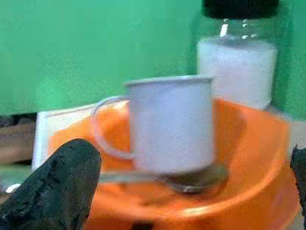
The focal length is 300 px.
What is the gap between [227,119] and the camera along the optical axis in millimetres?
271

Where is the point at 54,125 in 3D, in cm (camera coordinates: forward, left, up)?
(41.6, 13.3, -1.5)

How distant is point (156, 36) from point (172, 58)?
3.9cm

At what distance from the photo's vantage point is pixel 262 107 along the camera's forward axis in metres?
0.38

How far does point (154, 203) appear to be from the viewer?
0.751ft

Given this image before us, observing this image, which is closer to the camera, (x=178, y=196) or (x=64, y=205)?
(x=64, y=205)

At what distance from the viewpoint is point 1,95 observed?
449 millimetres

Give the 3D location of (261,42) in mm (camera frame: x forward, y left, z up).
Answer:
(348, -129, 86)

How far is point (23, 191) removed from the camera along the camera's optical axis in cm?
6.9

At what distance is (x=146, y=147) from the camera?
0.24 m

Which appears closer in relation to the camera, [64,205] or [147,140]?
[64,205]

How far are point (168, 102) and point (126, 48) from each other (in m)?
0.23

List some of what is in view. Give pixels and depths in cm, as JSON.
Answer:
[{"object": "spoon", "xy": [184, 177], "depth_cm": 23.8}]

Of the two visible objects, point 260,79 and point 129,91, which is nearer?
point 129,91

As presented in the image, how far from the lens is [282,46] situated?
387 mm

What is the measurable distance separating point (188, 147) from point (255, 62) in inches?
7.14

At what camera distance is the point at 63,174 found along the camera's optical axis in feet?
0.25

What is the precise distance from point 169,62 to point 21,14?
20.7 cm
